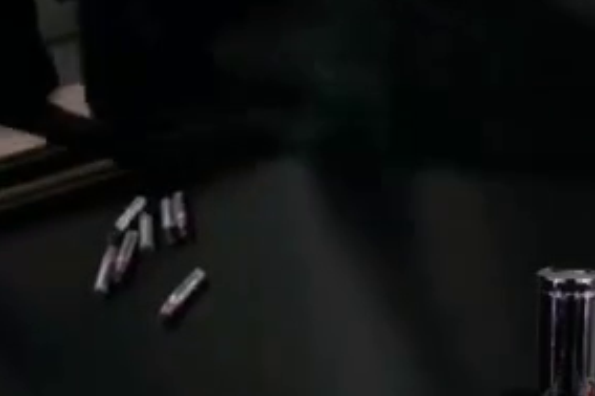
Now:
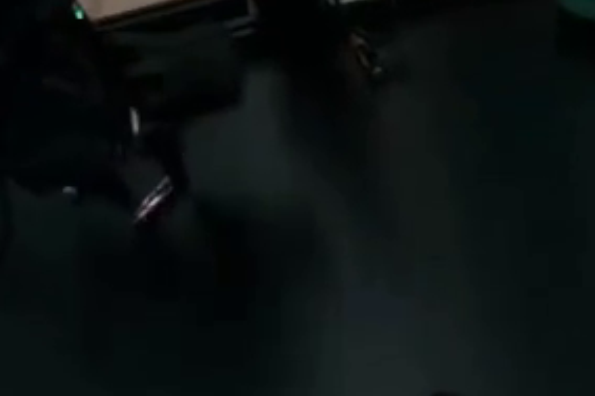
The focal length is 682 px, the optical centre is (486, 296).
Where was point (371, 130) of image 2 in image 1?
[400, 220]
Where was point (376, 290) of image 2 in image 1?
[401, 390]
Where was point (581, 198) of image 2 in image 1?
out of view
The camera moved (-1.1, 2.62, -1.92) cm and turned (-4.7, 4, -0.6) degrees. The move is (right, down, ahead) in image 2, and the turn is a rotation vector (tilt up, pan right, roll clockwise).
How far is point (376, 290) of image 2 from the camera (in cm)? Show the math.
In image 1: (401, 390)
Lens distortion: small
Corrected for the turn = (401, 390) rotated by (4.7, -4, 0.6) degrees = (352, 333)
Parallax in y = 333 − 290 = 43 px
Pixels from centre = 333 − 296 = 37 px
Depth = (focal length × move down − pixels from centre × move ahead) / parallax = (682 × 2.62 − 37 × (-1.92)) / 43 = (1786.84 − (-71.04)) / 43 = 1857.88 / 43 = 43.2 cm
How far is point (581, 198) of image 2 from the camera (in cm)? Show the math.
In image 1: out of view, so can't triangulate
Estimated depth ≈ 45.0 cm
